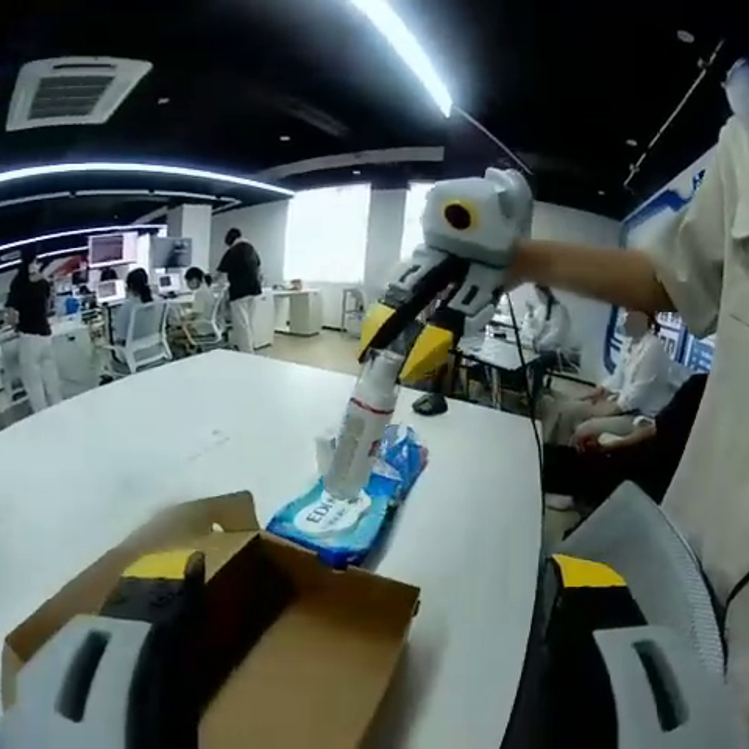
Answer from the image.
Input: Planning a pinch grasp on the bottle: how wide is it, in m? A rough figure will do. Digits only.
Output: 0.03
Input: Tell which is farther away: the bottle or the wipes pack.
Output: wipes pack
Input: Estimate the distance from the camera to the brown cardboard shoe box. (Unit: m) A rough figure will do. Digits only.
Output: 0.20
Input: From end to end, how long is the bottle, in m? A rough figure will do. Digits only.
Output: 0.11
